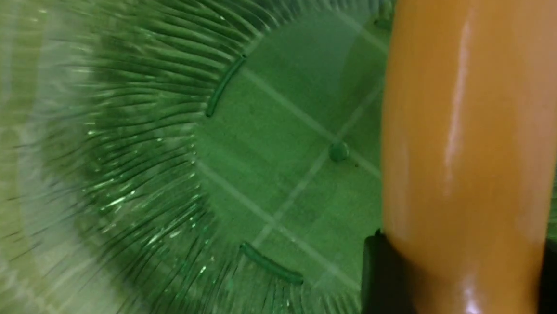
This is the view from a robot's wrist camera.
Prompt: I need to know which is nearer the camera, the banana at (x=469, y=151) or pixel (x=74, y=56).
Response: The banana at (x=469, y=151) is nearer the lens.

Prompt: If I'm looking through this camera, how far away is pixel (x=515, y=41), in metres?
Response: 0.087 metres, roughly.

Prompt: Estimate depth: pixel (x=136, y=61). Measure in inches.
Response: About 6.6 inches from the camera.

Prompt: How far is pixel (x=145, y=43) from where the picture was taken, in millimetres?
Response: Close to 168 millimetres.

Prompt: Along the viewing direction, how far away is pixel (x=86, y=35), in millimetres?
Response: Close to 156 millimetres.

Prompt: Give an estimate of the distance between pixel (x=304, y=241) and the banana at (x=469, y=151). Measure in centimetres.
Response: About 9.1 centimetres apart.

